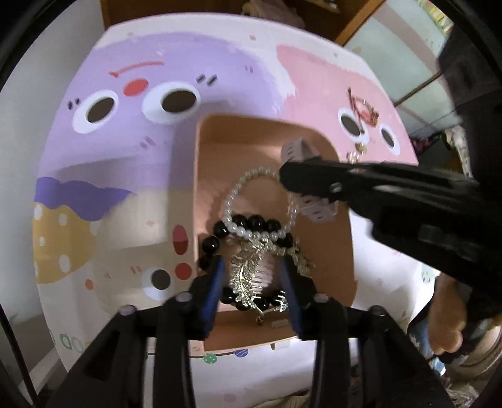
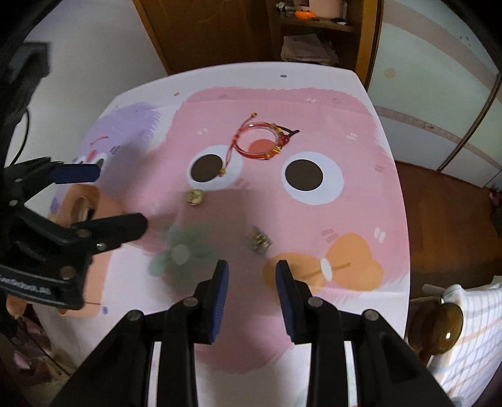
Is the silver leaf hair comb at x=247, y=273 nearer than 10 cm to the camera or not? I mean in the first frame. no
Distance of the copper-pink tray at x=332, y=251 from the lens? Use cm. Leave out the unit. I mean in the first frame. 17.3
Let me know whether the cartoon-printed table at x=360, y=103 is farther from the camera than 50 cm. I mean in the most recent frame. no
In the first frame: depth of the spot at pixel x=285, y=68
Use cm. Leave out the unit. 24.0
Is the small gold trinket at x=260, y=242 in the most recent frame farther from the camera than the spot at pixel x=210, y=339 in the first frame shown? yes
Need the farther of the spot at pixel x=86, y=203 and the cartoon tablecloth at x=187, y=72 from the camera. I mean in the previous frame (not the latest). cartoon tablecloth at x=187, y=72
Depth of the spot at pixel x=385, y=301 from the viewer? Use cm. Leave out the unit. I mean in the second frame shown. 13.5
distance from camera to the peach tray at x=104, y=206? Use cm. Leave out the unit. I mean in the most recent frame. 17.7
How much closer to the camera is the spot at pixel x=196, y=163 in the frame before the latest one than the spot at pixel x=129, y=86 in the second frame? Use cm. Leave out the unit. 71.7
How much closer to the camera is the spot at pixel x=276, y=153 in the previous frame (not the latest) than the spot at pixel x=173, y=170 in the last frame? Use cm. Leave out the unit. 3.1
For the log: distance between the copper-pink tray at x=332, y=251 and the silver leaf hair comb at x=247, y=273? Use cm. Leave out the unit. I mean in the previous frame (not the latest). 8.6
